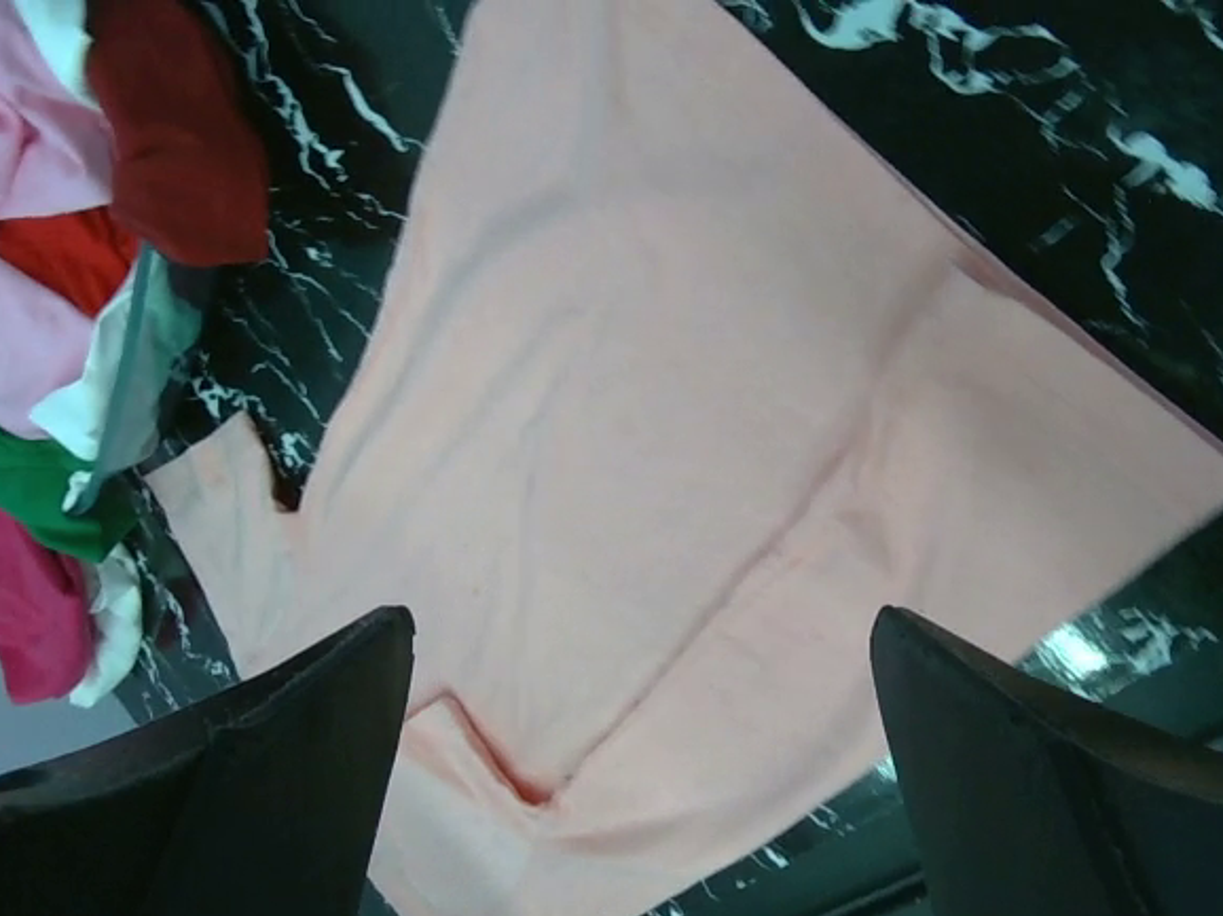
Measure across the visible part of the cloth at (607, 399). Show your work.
Real size ~ 35.1 cm
Edge pixels: (427, 154), (873, 763)
Size in pixels = sqrt((873 - 427)**2 + (763 - 154)**2) = 755 px
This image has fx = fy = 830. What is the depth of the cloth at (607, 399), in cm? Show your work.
Distance = focal length * real size / size in pixels = 830 * 35.1 / 755 = 38.6 cm
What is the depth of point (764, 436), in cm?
34.5
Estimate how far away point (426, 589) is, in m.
0.51
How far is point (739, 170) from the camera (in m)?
0.31
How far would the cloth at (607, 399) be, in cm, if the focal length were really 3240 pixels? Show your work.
Distance = focal length * real size / size in pixels = 3240 * 35.1 / 755 = 150.6 cm
